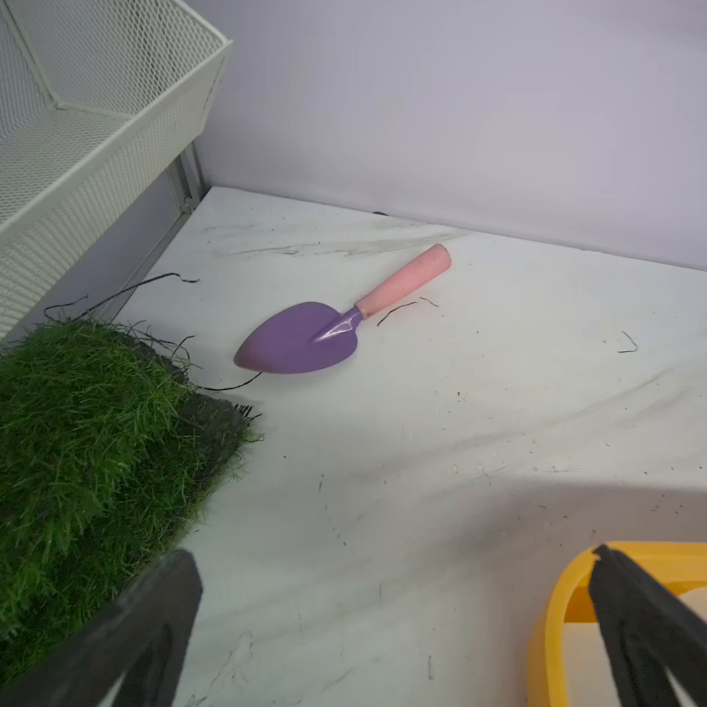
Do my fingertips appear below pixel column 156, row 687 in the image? no
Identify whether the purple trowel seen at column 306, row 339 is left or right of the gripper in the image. left
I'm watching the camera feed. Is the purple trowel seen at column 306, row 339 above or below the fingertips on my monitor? above
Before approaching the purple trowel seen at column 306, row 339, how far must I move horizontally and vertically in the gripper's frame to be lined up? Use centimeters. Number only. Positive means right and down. [-8.1, 5.9]
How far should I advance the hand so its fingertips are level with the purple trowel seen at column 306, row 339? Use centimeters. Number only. 24.2
